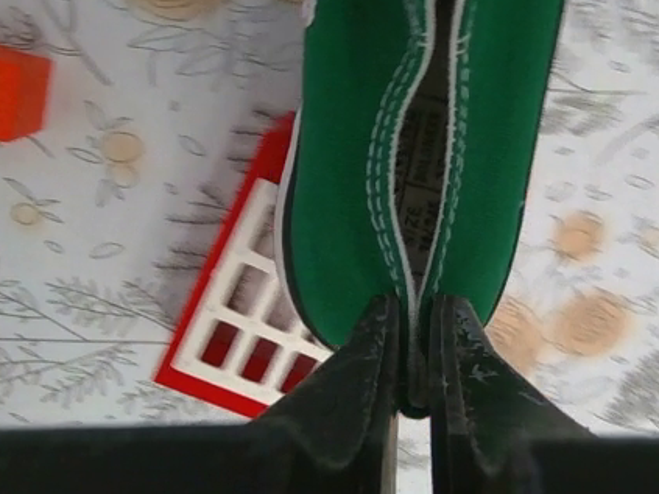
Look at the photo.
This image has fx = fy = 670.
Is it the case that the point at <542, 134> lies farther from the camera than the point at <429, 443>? Yes
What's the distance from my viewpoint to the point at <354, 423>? About 3.1 inches
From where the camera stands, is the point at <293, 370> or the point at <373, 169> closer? The point at <373, 169>
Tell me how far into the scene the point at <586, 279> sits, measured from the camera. About 10.0 inches
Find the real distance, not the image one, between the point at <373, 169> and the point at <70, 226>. About 5.9 inches
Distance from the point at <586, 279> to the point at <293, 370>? About 4.7 inches
